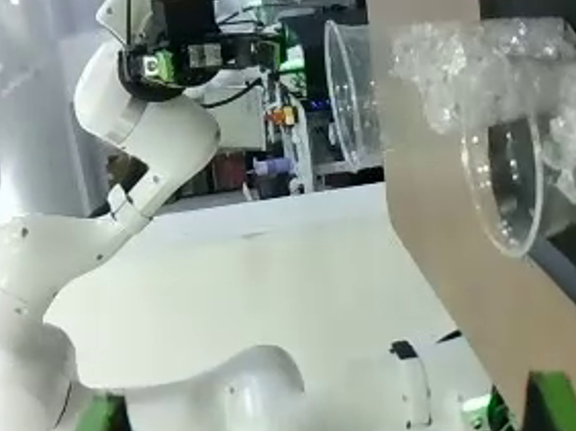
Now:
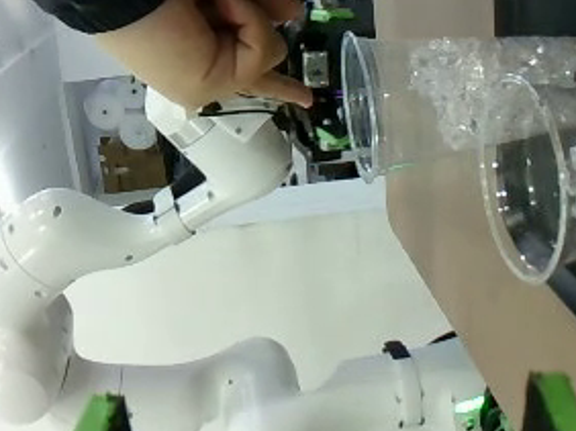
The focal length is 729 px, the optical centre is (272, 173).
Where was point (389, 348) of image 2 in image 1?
[395, 348]
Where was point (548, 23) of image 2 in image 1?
[531, 5]
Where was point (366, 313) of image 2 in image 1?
[372, 315]
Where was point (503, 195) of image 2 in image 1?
[485, 170]
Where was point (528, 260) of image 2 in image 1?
[510, 234]
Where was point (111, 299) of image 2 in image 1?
[119, 313]
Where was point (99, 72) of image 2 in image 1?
hidden
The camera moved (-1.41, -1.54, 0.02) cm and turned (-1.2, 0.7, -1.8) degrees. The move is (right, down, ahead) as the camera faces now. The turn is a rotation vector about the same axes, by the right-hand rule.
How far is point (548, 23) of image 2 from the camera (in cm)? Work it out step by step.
In image 1: (531, 5)
Lens distortion: too large to triangulate
Depth ≈ 47.7 cm
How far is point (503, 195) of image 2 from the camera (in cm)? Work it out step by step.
In image 1: (485, 170)
Lens distortion: too large to triangulate
Depth ≈ 34.7 cm
